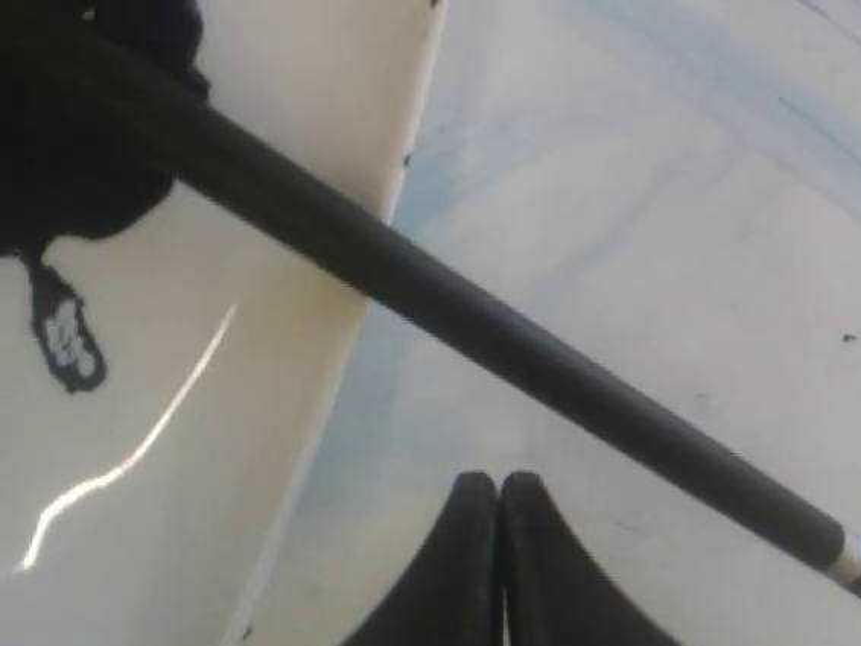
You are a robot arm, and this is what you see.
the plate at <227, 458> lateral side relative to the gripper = left
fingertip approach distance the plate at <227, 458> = 2 centimeters
